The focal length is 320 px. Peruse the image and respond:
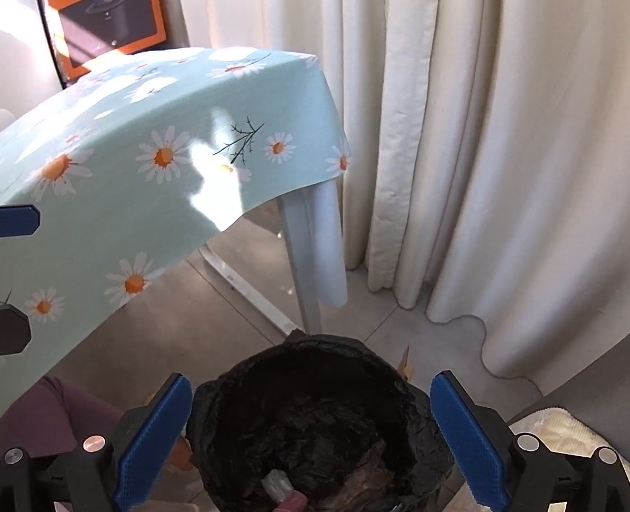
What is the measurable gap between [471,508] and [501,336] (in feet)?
1.66

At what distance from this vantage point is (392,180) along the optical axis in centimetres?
71.5

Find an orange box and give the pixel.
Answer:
(102,0)

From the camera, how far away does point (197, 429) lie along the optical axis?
0.922 ft

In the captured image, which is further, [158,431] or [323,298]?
[323,298]

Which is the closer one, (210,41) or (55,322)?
(55,322)

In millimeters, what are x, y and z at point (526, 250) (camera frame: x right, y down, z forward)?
(475, -24, 617)

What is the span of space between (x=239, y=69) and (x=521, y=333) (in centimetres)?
77.7

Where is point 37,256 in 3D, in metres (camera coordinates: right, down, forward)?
(-0.234, -0.007, 0.200)

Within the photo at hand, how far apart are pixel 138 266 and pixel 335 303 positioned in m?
0.36

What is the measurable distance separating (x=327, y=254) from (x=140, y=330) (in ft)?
2.41

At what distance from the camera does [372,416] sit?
41.8cm

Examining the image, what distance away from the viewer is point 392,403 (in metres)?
0.35

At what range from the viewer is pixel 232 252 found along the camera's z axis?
45.35 inches

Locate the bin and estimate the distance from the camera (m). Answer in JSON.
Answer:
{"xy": [322, 437], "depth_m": 0.419}

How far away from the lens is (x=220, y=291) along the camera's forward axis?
1.01m

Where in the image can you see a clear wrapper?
(286,503)

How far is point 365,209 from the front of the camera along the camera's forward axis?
871 mm

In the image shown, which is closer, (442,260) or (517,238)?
(517,238)

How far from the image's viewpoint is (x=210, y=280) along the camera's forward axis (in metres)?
1.05
